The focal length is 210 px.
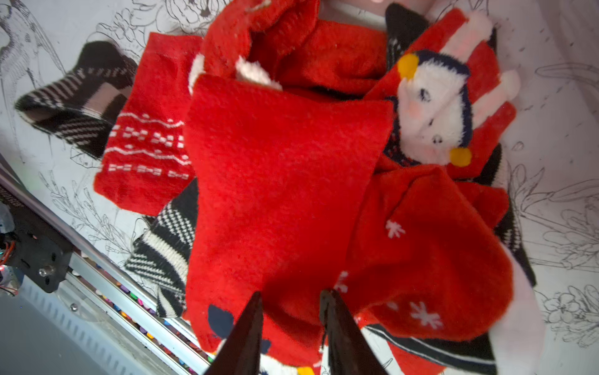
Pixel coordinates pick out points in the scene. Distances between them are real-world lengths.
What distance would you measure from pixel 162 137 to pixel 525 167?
0.244 m

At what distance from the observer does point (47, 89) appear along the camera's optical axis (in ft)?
0.460

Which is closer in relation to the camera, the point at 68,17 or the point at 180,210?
the point at 180,210

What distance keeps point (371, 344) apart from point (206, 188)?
188mm

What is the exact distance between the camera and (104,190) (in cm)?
12.9

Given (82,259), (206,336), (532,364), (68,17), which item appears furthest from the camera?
(82,259)

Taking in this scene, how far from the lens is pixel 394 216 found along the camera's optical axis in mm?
103

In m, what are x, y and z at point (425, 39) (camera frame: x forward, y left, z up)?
(0.098, -0.061, 0.063)

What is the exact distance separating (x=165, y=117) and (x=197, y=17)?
0.278ft

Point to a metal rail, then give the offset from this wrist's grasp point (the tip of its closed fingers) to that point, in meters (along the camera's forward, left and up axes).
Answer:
(116,291), offset (0.143, 0.202, -0.063)

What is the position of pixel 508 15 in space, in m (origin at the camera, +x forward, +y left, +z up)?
(0.128, -0.131, 0.095)

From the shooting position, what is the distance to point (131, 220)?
21.7 cm

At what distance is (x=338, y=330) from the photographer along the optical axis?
72mm

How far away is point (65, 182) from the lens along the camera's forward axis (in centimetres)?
23.0

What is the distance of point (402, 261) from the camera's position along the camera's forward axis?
9.6 centimetres

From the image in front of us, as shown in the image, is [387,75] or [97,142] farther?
[97,142]

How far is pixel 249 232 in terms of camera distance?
90mm

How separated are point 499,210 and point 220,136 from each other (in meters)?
0.152
